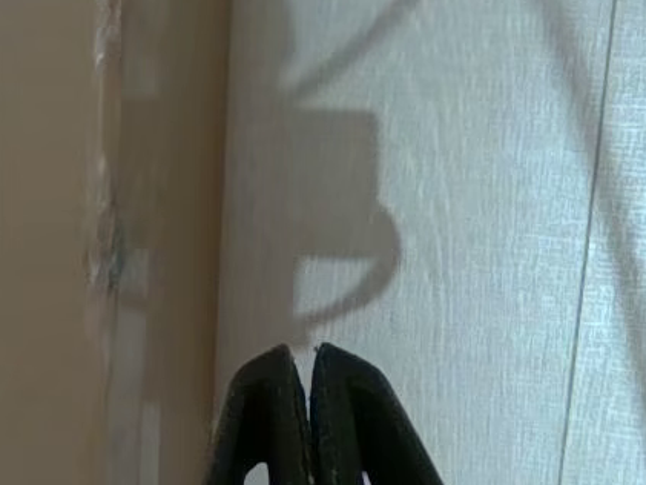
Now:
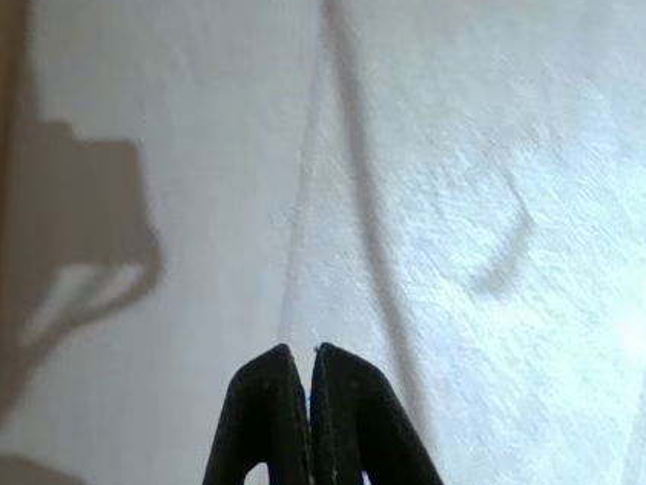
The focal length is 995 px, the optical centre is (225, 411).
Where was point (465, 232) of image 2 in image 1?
out of view
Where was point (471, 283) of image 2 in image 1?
out of view
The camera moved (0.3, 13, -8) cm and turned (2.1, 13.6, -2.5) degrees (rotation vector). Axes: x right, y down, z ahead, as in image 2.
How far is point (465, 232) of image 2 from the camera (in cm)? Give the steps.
In image 1: out of view, so can't triangulate
Estimated depth ≈ 52.7 cm
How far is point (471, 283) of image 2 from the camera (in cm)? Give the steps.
In image 1: out of view, so can't triangulate
Estimated depth ≈ 53.2 cm
